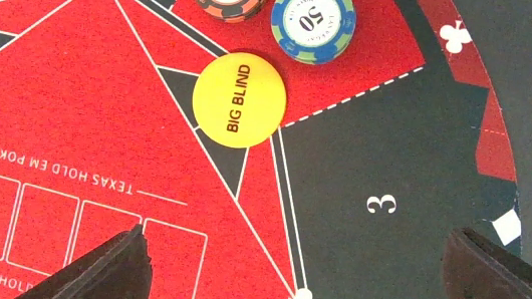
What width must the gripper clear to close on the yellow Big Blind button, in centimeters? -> 4.8
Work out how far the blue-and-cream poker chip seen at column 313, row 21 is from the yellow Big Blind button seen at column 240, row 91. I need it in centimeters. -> 5.0
